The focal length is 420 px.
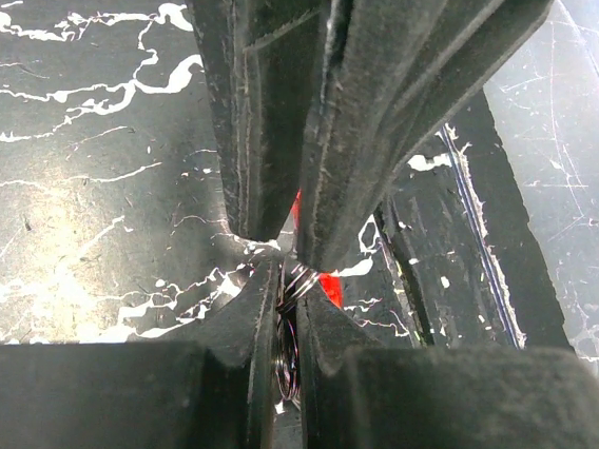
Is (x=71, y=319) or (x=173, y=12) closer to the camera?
(x=71, y=319)

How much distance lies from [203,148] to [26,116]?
98mm

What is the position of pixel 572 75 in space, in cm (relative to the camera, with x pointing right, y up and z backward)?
(26.0, 14.2, -39.4)

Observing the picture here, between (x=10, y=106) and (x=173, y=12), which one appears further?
(x=173, y=12)

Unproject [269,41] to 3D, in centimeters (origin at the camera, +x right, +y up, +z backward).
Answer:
(-0.5, 3.2, -7.2)

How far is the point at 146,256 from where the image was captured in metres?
0.230

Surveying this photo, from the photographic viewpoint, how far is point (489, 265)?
0.307 meters

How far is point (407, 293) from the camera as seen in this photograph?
0.929 feet

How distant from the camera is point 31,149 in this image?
0.728 feet

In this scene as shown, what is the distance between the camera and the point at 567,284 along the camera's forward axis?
33.1cm

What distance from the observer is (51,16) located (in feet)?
0.791

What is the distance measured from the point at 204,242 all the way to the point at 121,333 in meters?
0.066

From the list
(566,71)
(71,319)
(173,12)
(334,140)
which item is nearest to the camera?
(334,140)

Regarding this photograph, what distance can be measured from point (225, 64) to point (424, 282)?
24.9 cm

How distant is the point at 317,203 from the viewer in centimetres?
7.9

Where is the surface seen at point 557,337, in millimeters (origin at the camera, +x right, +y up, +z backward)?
(194, -85, -314)

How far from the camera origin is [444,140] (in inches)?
12.59

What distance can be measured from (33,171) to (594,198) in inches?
16.94

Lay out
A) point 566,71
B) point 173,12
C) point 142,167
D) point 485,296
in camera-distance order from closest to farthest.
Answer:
1. point 142,167
2. point 173,12
3. point 485,296
4. point 566,71

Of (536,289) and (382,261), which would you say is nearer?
(382,261)

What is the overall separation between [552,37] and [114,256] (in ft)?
1.418

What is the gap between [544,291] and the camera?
0.320 metres

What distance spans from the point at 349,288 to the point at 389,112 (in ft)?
0.696
